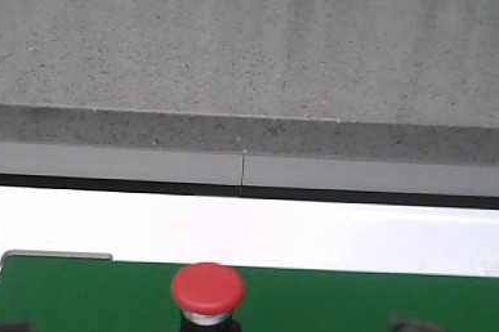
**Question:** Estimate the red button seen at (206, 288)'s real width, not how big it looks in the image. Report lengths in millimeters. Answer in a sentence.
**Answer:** To fit around the red button seen at (206, 288), the fingers should spread 39 mm.

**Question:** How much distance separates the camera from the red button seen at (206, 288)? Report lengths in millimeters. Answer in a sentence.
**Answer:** The distance from the camera to the red button seen at (206, 288) comes out to 338 mm.

